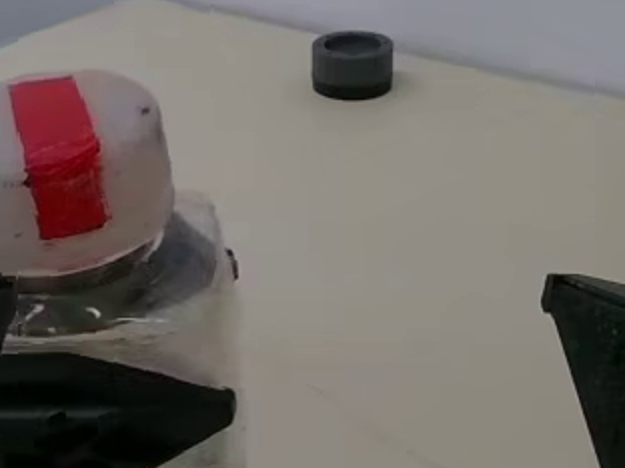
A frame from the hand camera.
In camera coordinates, the white cap @ [51, 167] has a depth of 12.0 cm.
Behind pixel [101, 211], at a greater camera distance, sits pixel [393, 89], by 50.9 cm.
From the lens, pixel [23, 215] is about 12.4 cm away.
Seen from the camera, pixel [49, 429] lies at a depth of 13.8 cm.
The white cap @ [51, 167] lies at a distance from pixel [393, 89] of about 53.6 cm.
